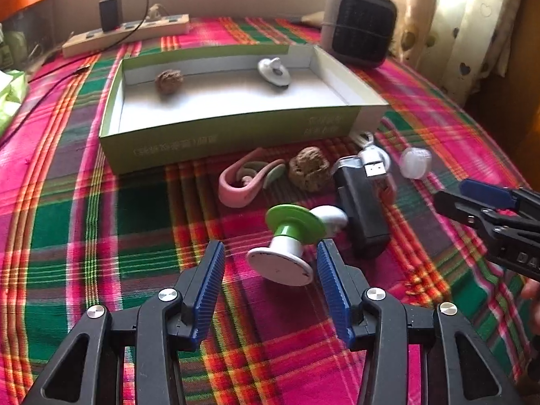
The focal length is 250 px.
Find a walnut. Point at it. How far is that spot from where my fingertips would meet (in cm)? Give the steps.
Where the fingertips would meet: at (269, 247), depth ≈ 13.1 cm
Walnut: at (310, 166), depth ≈ 15.7 cm
Forward = object depth − fingertip depth = 15.7 − 13.1 = 2.6 cm
Right of the fingertips ≈ 2.5 cm
Down from the fingertips ≈ -4.4 cm
Total distance = √(forward² + right² + down²) = √(2.6² + 2.5² + (-4.4)²) = 5.7 cm
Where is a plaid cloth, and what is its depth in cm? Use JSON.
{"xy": [278, 377], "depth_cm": 9.5}
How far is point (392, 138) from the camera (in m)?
0.239
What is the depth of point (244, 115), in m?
0.164
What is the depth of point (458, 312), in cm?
5.8
